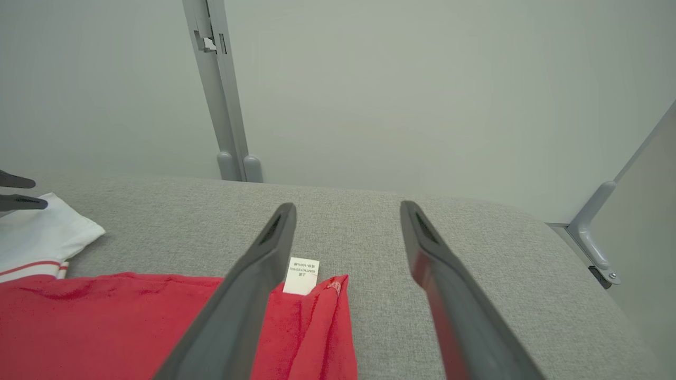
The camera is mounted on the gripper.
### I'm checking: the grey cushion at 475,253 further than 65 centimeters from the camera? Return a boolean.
false

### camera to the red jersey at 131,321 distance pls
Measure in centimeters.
18.7 centimeters

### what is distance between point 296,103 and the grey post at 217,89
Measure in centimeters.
17.7 centimeters

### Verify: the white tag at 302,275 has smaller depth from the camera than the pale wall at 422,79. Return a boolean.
true

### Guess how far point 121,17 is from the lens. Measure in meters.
0.482 meters

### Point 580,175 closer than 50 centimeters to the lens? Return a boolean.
false

